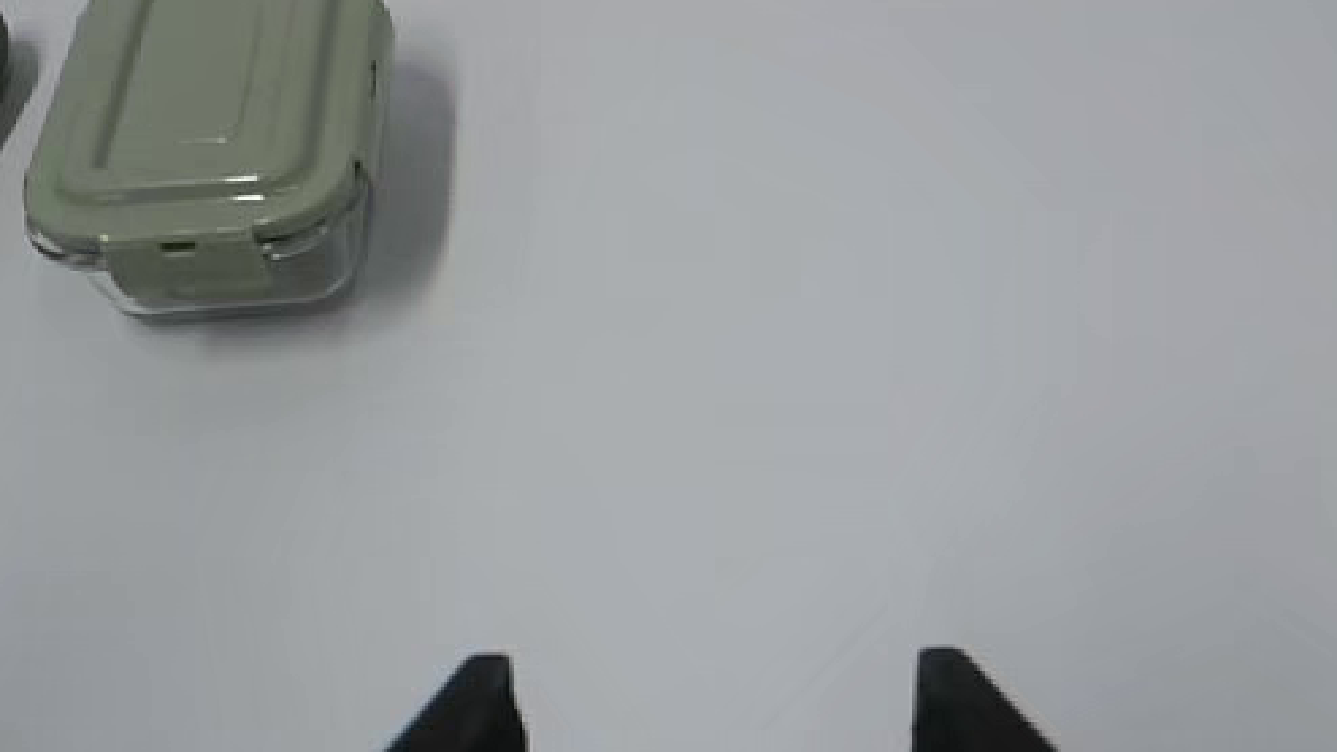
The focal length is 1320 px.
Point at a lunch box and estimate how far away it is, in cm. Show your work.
Location: (209, 123)
Endpoints: (46, 115), (380, 148)
Size in the image = √((380 - 46)² + (148 - 115)²) = 336 px
Actual size ≈ 10.3 cm
Distance from the camera = focal length · actual size / size in the image = 1320 · 10.3 / 336 = 40.5 cm
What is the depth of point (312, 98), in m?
0.42
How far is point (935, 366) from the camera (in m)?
0.43
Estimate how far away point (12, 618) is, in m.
0.39
